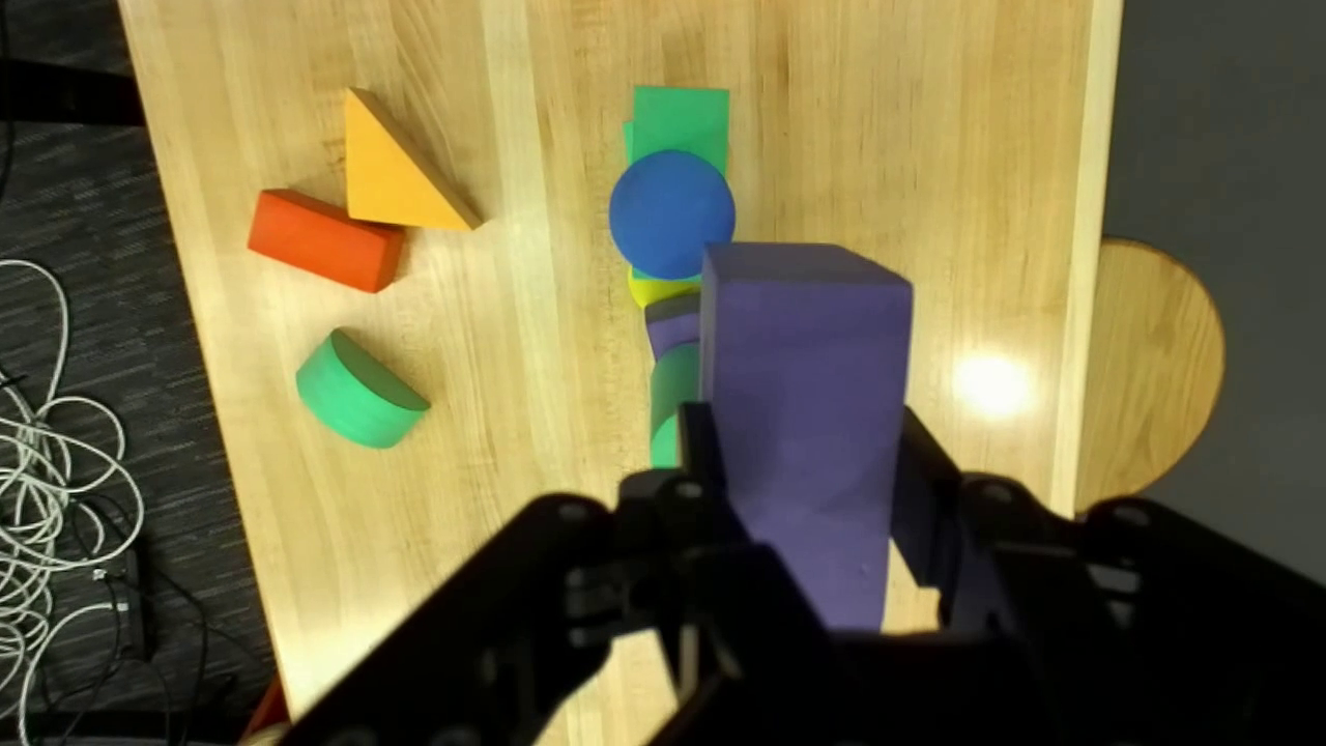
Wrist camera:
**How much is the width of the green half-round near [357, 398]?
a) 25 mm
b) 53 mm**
b) 53 mm

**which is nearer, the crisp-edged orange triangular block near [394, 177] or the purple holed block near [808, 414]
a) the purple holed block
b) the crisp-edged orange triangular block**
a) the purple holed block

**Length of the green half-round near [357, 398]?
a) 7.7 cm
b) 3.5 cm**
a) 7.7 cm

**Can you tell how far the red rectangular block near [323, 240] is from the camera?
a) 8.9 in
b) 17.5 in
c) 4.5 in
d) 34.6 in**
b) 17.5 in

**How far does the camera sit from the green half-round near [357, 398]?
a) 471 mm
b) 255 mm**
a) 471 mm

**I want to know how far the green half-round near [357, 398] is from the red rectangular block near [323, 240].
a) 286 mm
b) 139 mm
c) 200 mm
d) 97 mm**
d) 97 mm

